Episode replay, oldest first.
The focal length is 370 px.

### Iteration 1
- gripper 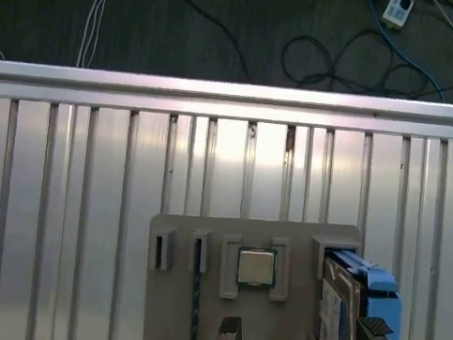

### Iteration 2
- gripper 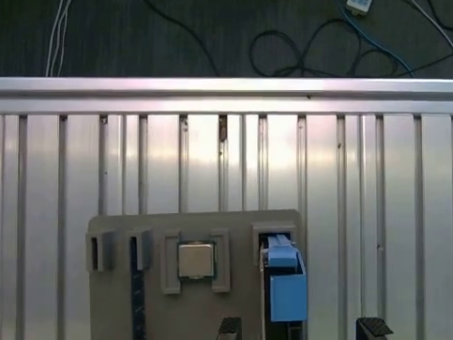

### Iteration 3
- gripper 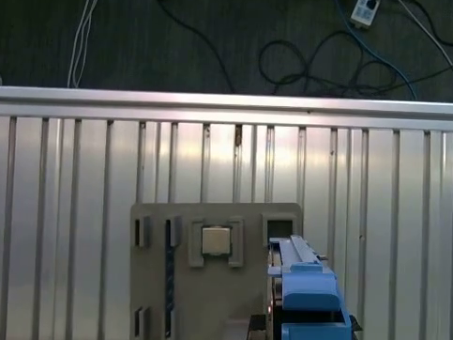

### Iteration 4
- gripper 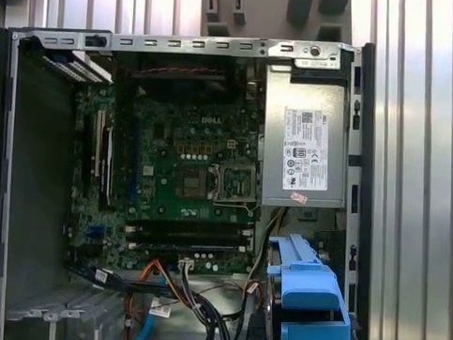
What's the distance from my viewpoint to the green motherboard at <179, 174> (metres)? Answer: roughly 0.492 m
